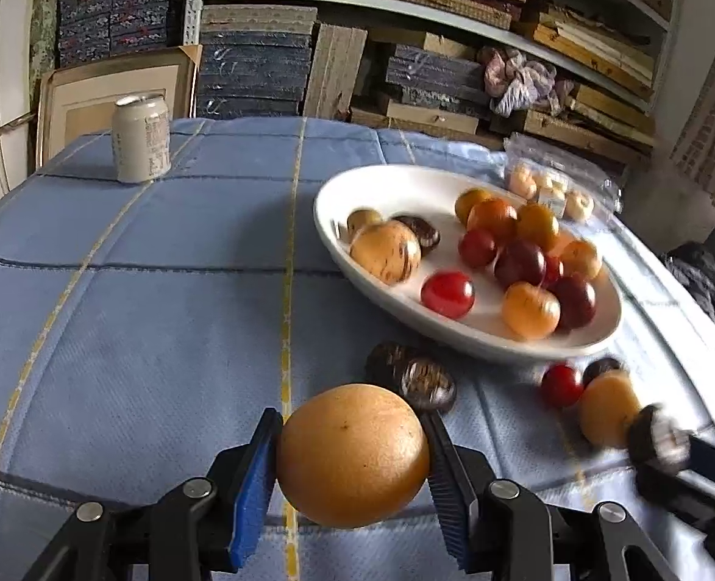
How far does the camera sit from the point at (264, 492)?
about 8.7 cm
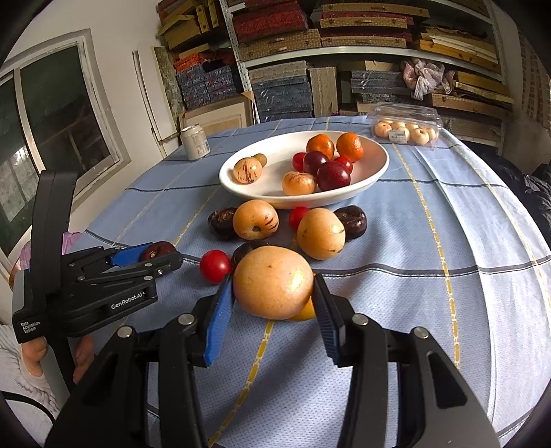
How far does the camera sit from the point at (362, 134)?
about 43.2 cm
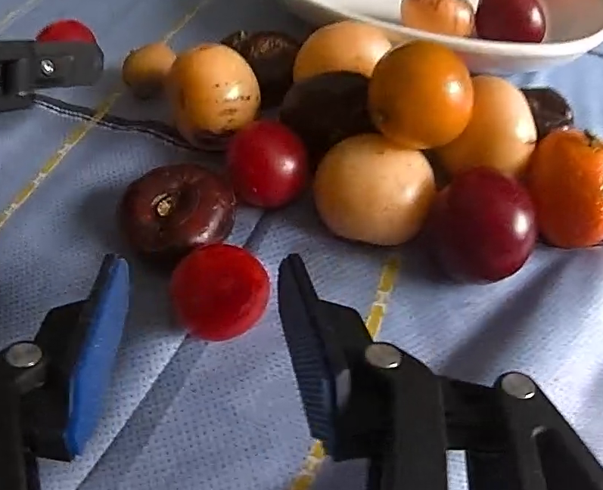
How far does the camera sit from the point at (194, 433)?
about 13.3 cm
